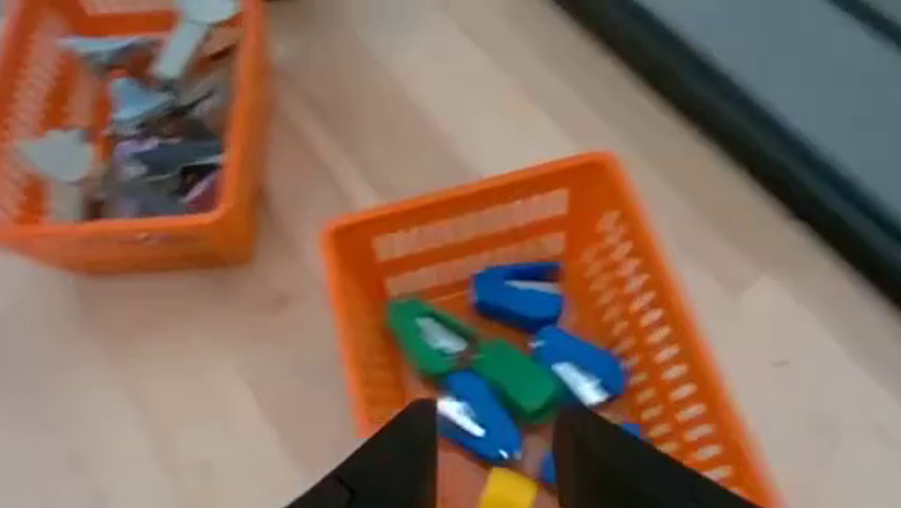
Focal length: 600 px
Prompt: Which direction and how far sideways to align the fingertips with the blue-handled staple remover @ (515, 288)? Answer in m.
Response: Right by 0.017 m

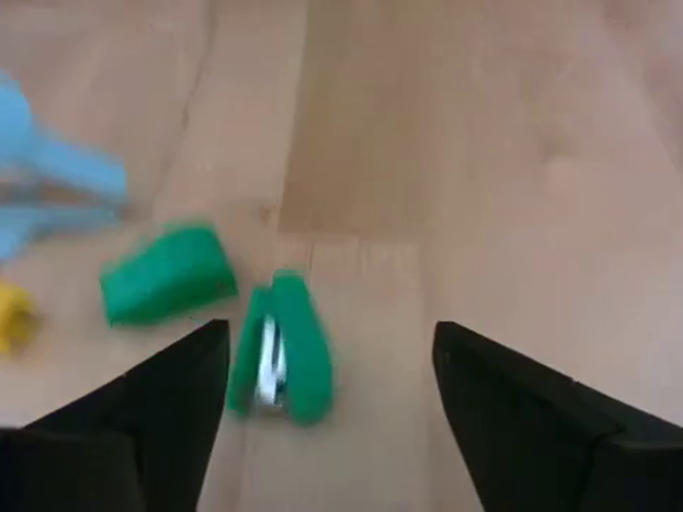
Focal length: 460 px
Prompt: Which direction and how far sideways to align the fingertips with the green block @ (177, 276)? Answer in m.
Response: Left by 0.040 m

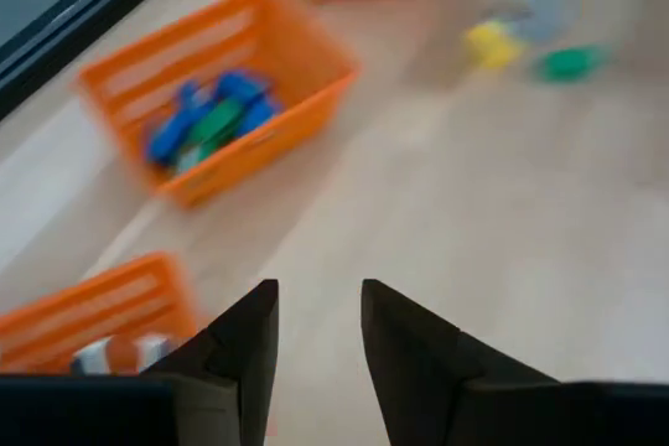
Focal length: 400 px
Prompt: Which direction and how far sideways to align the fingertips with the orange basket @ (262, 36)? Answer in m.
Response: Left by 0.026 m

